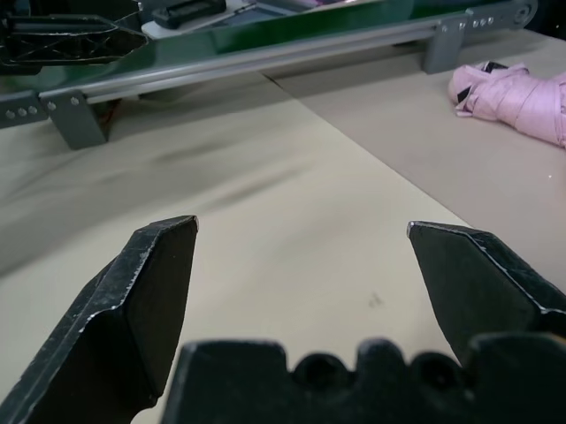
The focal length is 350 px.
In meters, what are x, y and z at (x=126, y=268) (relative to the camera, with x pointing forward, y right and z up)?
(0.065, -0.028, -0.011)

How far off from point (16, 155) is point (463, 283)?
0.480 m

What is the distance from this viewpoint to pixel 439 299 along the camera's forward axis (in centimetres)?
8.8

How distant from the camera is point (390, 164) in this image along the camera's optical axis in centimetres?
34.6

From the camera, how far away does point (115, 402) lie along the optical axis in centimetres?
6.1

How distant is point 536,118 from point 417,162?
4.71 inches

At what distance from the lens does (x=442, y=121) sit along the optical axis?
39.2cm

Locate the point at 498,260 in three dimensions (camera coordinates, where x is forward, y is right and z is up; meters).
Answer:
(0.068, 0.043, -0.010)

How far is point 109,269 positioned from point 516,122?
40.8 cm

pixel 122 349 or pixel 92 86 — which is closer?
pixel 122 349

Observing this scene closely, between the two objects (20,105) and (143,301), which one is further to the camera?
(20,105)

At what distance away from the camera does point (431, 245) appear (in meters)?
0.090

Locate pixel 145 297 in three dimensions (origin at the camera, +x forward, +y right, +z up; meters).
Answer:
(0.064, -0.025, -0.016)

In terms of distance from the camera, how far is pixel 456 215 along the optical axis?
29.3 cm

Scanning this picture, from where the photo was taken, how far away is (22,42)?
220 millimetres

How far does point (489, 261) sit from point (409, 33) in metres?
0.407

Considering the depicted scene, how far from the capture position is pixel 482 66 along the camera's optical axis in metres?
0.382

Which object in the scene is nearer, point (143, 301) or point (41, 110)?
point (143, 301)

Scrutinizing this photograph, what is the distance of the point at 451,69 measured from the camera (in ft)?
1.510

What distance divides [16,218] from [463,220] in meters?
0.404

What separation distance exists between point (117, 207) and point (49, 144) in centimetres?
16.1
